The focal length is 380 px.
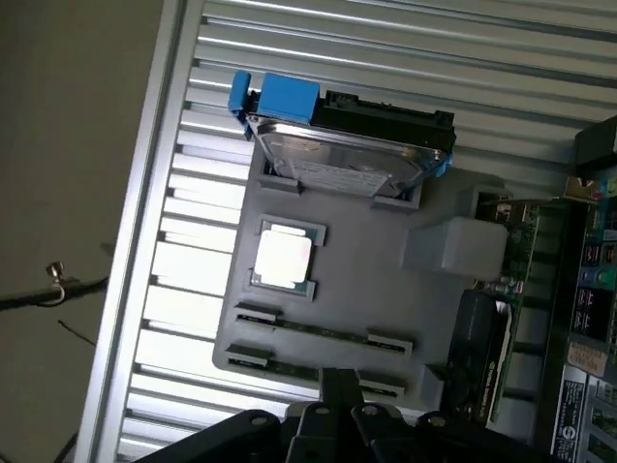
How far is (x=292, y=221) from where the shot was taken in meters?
0.319

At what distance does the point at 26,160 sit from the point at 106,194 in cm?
32.9

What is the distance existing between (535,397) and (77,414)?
1.427 m

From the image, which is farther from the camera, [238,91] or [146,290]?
[146,290]

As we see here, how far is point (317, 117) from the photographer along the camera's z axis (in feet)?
0.597

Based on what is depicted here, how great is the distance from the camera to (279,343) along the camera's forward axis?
324 mm

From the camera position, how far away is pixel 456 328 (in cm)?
29.4

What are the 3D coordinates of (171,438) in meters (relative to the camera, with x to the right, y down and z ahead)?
(-0.120, 0.182, 0.329)

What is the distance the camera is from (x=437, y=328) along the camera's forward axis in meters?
0.319

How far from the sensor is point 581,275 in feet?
1.002

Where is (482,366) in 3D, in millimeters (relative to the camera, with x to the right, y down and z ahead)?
(115, 89, 248)

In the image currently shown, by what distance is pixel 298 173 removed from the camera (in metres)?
0.272

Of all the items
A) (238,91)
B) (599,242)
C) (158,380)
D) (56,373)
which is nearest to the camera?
(238,91)

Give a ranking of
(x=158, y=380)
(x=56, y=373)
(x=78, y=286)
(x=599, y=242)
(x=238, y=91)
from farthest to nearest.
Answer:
(x=56, y=373), (x=78, y=286), (x=158, y=380), (x=599, y=242), (x=238, y=91)

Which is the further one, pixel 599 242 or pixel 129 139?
pixel 129 139

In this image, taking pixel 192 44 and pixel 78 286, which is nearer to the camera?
pixel 192 44

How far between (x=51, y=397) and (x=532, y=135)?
5.104 ft

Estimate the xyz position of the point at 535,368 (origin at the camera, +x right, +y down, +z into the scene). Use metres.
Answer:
(0.194, 0.117, 0.322)

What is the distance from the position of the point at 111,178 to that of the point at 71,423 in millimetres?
836

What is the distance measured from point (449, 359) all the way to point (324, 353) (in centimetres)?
10.0

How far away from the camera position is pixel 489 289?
0.894 feet

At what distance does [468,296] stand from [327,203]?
134mm

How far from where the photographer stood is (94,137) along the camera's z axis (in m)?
1.309
